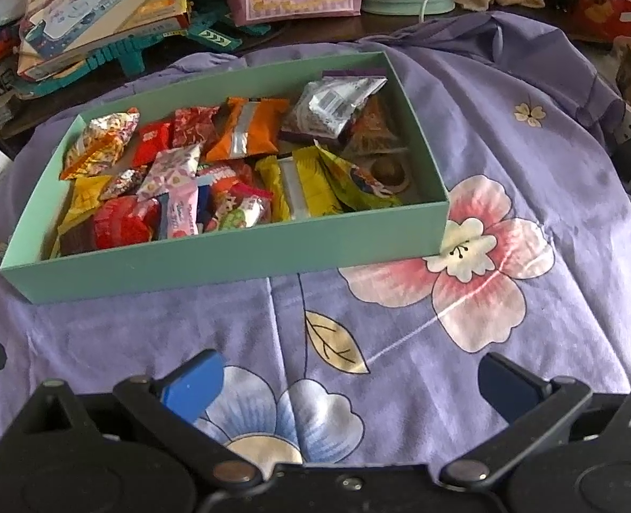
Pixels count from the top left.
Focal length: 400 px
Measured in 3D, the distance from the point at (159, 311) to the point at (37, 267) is 12 centimeters.
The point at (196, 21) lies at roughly 53 centimeters from the camera.
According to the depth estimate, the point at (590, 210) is 30 centimeters from the camera.
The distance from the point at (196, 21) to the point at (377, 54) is 34 centimeters.
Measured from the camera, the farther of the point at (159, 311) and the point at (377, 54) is the point at (377, 54).
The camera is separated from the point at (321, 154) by 33 centimeters.
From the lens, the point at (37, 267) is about 27 centimeters away.
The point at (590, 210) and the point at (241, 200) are 31 centimeters apart.
